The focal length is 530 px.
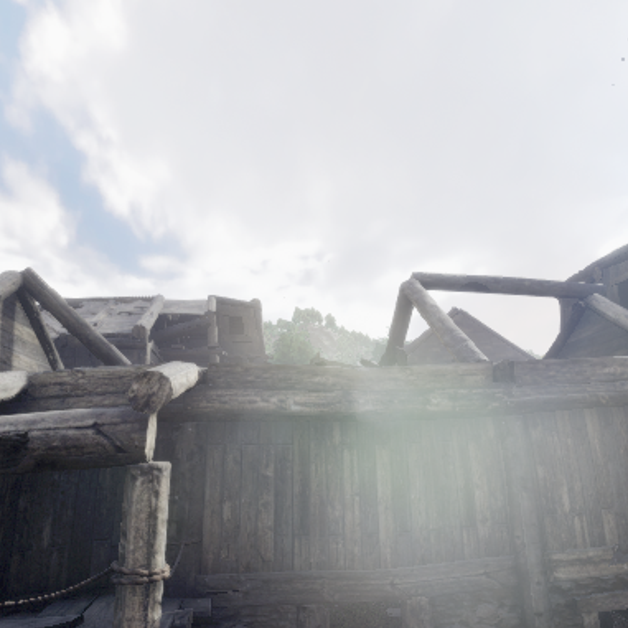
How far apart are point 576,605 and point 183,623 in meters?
5.34

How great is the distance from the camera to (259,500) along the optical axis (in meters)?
7.08

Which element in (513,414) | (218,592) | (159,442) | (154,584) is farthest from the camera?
(513,414)

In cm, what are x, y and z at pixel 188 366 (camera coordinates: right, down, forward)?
(-162, 74, 703)

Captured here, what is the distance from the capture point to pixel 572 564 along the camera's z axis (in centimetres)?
704

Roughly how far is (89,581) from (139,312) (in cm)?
2011

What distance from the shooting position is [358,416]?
24.8 ft

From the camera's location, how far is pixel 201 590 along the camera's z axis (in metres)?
6.68

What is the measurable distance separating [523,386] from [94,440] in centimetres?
607

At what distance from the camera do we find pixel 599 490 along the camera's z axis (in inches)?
294

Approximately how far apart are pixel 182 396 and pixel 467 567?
4666 millimetres

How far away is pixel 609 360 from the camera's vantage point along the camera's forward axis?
26.7 ft

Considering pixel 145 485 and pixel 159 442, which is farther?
pixel 159 442

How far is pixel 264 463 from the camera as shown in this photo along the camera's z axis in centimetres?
723

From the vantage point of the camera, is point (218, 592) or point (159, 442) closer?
point (218, 592)

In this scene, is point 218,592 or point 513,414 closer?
point 218,592

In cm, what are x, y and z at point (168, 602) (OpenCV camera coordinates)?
(-180, 362, 638)

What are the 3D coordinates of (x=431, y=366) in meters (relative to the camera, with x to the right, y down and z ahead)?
(1.81, 0.85, 7.92)

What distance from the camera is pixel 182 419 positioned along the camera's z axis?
7325 millimetres

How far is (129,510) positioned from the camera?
4929 millimetres

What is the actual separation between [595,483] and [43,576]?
7.81 meters

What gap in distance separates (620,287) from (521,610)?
40.1ft

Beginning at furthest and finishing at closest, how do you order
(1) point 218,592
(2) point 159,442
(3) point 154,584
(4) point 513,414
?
1. (4) point 513,414
2. (2) point 159,442
3. (1) point 218,592
4. (3) point 154,584
